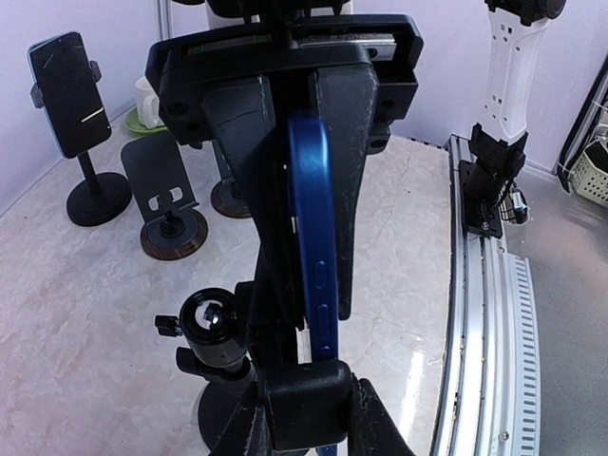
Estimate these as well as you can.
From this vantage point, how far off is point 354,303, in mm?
377 mm
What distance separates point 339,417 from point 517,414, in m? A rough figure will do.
0.34 m
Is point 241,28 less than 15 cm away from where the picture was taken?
yes
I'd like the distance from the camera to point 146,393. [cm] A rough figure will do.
28 cm
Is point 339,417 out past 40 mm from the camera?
yes
